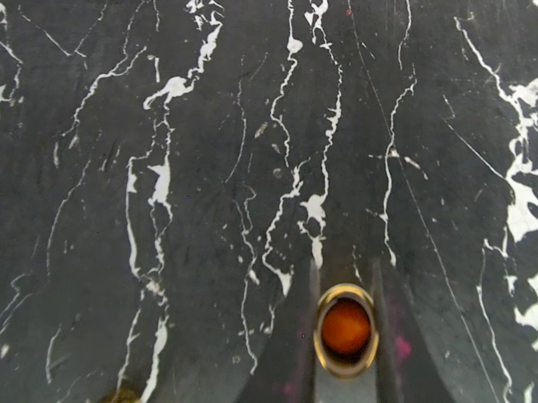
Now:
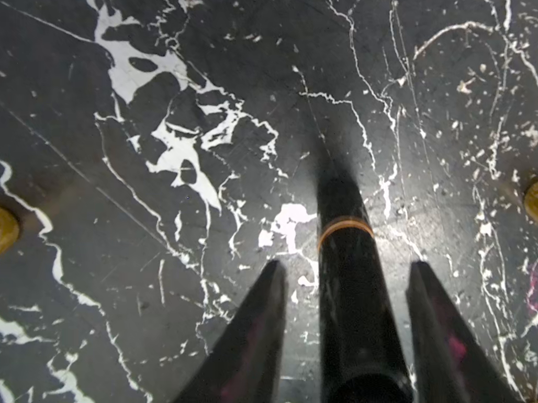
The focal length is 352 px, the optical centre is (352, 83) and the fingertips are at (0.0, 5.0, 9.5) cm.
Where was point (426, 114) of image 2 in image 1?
out of view
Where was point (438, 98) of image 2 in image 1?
out of view
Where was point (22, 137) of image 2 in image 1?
[418, 236]
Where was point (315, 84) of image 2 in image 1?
out of view
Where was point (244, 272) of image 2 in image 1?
out of view
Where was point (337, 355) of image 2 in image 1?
out of view
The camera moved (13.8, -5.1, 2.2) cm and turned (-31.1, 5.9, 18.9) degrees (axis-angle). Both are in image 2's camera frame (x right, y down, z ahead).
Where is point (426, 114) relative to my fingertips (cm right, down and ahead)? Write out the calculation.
In image 1: out of view, so can't triangulate
Depth by eye ≈ 14.6 cm
Right of the camera = (x − centre x) × depth ÷ focal length = (426 − 352) × 14.6 ÷ 352 = 3.1 cm
Down from the camera = (y − centre y) × depth ÷ focal length = (114 − 83) × 14.6 ÷ 352 = 1.3 cm
Offset = (right, down, depth) − fingertips = (3.1, 1.3, 14.6) − (0.0, 5.0, 9.5) = (3.1, -3.7, 5.1) cm
If I closed now, would that point be between the fingertips? no
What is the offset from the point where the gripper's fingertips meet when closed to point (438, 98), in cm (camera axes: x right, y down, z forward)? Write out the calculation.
In image 1: out of view, so can't triangulate
Depth by eye ≈ 14.5 cm
Right of the camera = (x − centre x) × depth ÷ focal length = (438 − 352) × 14.5 ÷ 352 = 3.5 cm
Down from the camera = (y − centre y) × depth ÷ focal length = (98 − 83) × 14.5 ÷ 352 = 0.6 cm
Offset = (right, down, depth) − fingertips = (3.5, 0.6, 14.5) − (0.0, 5.0, 9.5) = (3.5, -4.4, 5.0) cm
If I closed now, would that point be between the fingertips? no
